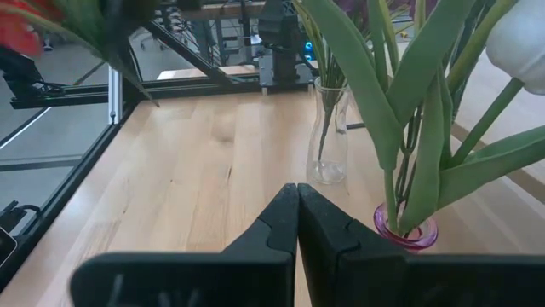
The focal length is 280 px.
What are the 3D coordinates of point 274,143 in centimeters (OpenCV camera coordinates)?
(0.7, -1.4, 48.1)

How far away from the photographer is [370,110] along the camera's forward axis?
0.125m

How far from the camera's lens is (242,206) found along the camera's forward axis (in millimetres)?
366

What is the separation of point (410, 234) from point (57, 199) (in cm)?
44.7

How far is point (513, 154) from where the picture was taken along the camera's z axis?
111 mm

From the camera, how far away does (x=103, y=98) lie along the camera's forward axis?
2.110ft

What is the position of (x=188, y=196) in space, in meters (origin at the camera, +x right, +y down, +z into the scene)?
(-0.115, 0.063, 0.386)

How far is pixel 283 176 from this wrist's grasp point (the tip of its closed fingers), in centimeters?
30.2

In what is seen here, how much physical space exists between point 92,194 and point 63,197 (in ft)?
0.131

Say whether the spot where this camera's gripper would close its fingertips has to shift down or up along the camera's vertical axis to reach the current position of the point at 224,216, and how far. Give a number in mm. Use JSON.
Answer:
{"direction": "down", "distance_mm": 64}

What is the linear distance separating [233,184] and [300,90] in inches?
13.03

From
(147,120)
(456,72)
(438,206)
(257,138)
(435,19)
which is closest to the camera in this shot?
(435,19)

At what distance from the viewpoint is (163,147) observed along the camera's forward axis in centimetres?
48.5

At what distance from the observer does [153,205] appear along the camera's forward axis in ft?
1.226

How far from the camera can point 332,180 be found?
39.8 cm

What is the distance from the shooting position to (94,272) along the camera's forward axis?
34 millimetres

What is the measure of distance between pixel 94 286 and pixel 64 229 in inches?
15.86

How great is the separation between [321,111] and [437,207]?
0.230 metres

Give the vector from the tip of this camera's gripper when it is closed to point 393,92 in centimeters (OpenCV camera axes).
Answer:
(4.2, -4.4, 0.8)

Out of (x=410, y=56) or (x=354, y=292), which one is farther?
(x=410, y=56)

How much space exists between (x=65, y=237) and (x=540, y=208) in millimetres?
588

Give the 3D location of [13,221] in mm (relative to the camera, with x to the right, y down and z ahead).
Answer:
(-305, 83, 324)

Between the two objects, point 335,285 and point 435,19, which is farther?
point 435,19

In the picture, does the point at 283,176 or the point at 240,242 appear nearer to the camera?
the point at 240,242

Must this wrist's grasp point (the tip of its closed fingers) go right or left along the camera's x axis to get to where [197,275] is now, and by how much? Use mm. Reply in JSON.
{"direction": "left", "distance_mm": 20}

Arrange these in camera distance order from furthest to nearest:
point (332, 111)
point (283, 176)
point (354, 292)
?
1. point (283, 176)
2. point (332, 111)
3. point (354, 292)

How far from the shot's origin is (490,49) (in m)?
0.107
